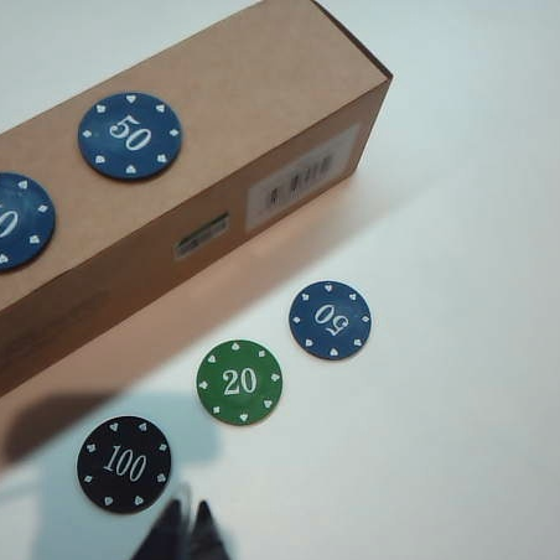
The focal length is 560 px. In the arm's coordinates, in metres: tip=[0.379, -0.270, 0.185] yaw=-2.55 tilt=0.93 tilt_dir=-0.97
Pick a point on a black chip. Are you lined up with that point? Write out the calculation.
Black chip: at (124, 465)
Spot straight below the gripper: (217, 540)
Gap right in the image ≈ -0.040 m
Gap up in the image ≈ 0.028 m
Image right, in the arm's axes = (cos(yaw), sin(yaw)) = (cos(-2.55), sin(-2.55)) = (-0.830, -0.558)
Image up, in the arm's axes = (-sin(yaw), cos(yaw)) = (0.558, -0.830)
Move = gap right * image right + gap up * image up = -0.040 * (-0.830, -0.558) + 0.028 * (0.558, -0.830) = (0.049, -0.001) m
Goal = tip + move = (0.379, -0.270) + (0.049, -0.001) = (0.428, -0.271) m
Length of the move = sqrt(0.049^2 + (-0.001)^2) = 0.049 m
Lined up (within 0.02 m)? 0.049 >= 0.02, so no
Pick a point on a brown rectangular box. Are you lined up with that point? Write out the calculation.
Brown rectangular box: at (242, 87)
Spot straight below the gripper: (217, 540)
Gap right in the image ≈ 0.007 m
Gap up in the image ≈ 0.166 m
Image right, in the arm's axes = (cos(yaw), sin(yaw)) = (cos(-2.55), sin(-2.55)) = (-0.830, -0.558)
Image up, in the arm's axes = (-sin(yaw), cos(yaw)) = (0.558, -0.830)
Move = gap right * image right + gap up * image up = 0.007 * (-0.830, -0.558) + 0.166 * (0.558, -0.830) = (0.087, -0.142) m
Goal = tip + move = (0.379, -0.270) + (0.087, -0.142) = (0.466, -0.412) m
Length of the move = sqrt(0.087^2 + (-0.142)^2) = 0.167 m
Lined up (within 0.02 m)? 0.167 >= 0.02, so no
